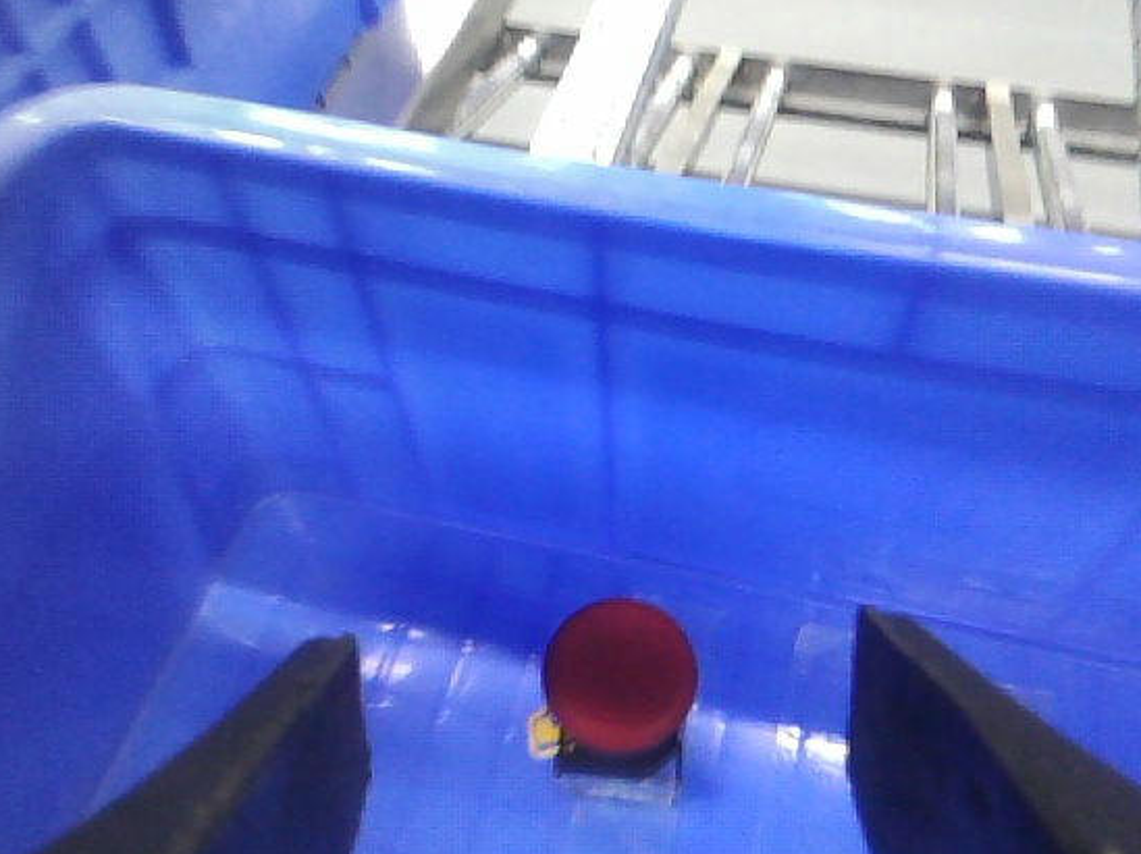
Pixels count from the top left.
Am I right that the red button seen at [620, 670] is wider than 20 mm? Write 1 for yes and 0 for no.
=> 1
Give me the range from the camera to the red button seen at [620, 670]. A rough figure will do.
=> 9 in.
